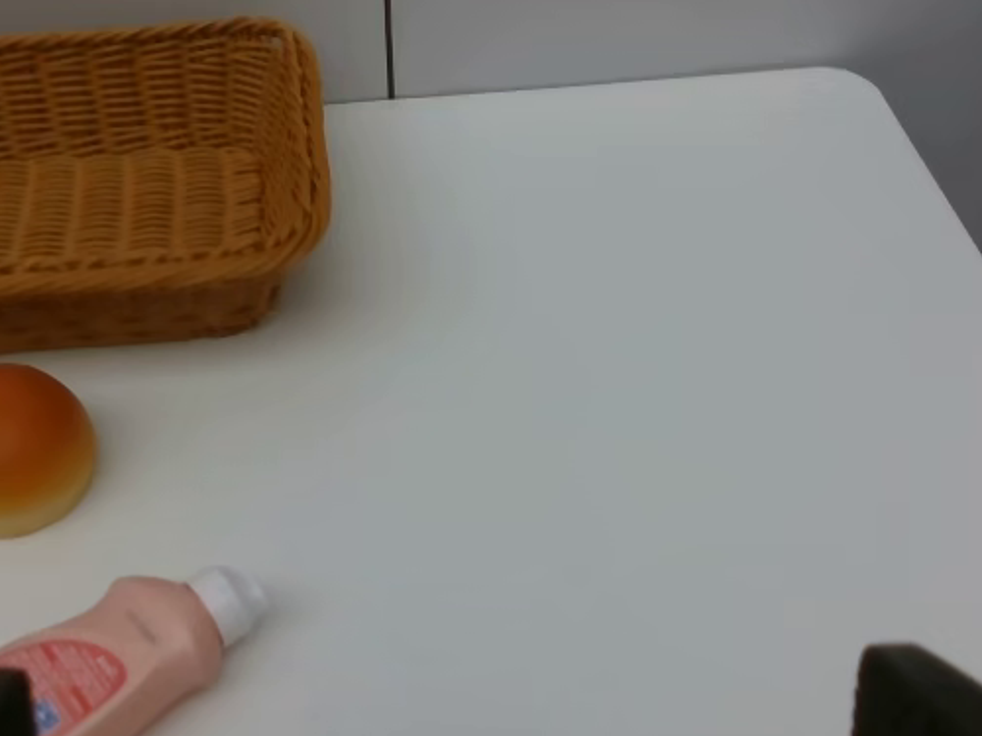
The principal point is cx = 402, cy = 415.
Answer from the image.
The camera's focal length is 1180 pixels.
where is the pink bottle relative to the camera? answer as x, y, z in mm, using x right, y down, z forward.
(-96, 83, 392)
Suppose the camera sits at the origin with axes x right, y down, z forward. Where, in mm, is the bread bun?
(-152, 9, 452)
